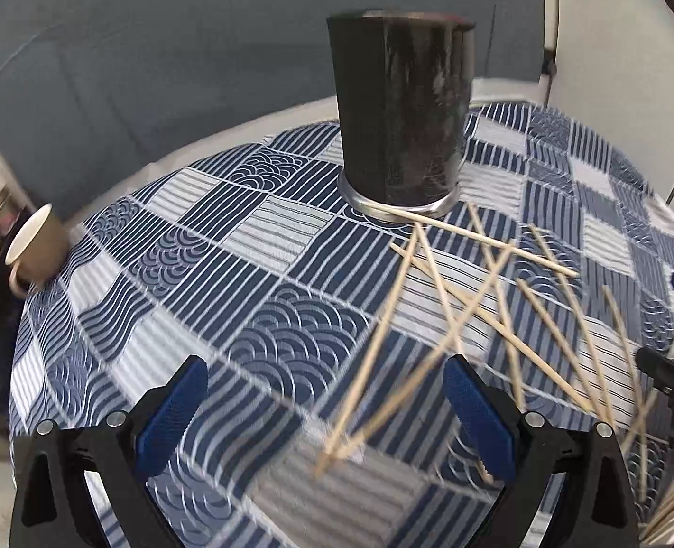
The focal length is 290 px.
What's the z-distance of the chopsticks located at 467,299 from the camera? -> 0.185 metres.
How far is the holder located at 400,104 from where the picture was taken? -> 0.166 metres.
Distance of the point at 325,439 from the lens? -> 0.141 metres.
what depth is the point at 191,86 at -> 0.308 metres.
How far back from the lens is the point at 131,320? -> 0.196 metres.
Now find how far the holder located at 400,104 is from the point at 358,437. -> 0.202 metres.
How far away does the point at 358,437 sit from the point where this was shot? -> 0.141 metres.
